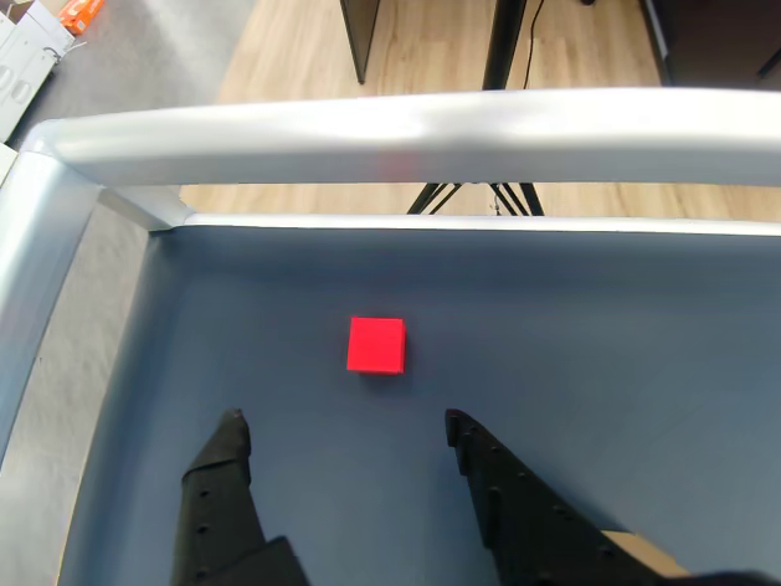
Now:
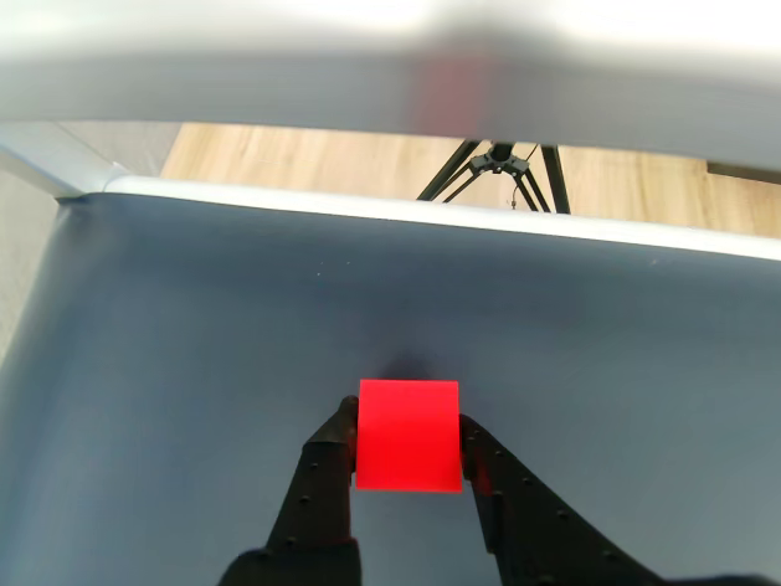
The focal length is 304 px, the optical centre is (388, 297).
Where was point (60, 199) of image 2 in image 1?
[152, 232]
